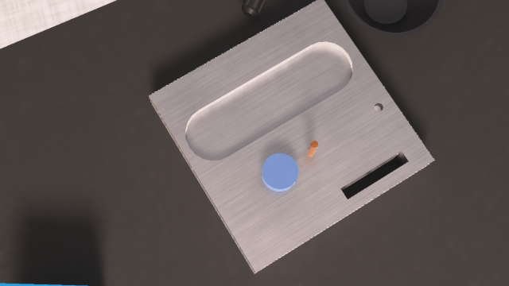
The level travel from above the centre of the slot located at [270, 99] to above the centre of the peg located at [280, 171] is 5.9 cm.
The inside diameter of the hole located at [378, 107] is 0.7 cm.
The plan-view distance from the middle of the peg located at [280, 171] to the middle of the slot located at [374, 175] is 7.3 cm.
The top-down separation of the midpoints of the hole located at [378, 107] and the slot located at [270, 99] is 8.5 cm.
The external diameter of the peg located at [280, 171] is 2.7 cm.
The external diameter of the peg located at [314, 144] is 0.6 cm.
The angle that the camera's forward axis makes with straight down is 13 deg.
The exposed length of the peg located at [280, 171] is 1.1 cm.
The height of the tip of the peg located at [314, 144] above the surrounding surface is 3.1 cm.
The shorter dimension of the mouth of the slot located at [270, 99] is 4.4 cm.
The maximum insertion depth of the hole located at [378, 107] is 0.7 cm.
